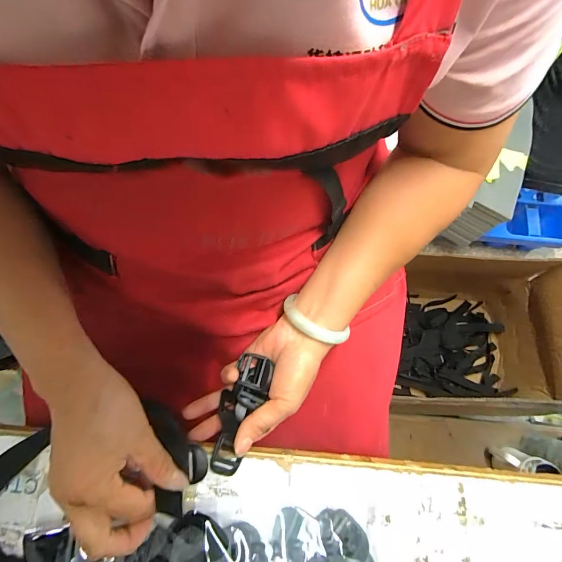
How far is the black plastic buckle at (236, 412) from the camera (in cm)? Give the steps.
Edge pixels: (263, 356), (213, 472)
Actual size ≈ 11.7 cm
Size in pixels = sqrt((263 - 213)^2 + (472 - 356)^2) = 126 px
Focal length ≈ 330 px
Depth = focal length * actual size / size in pixels = 330 * 11.7 / 126 = 30.6 cm
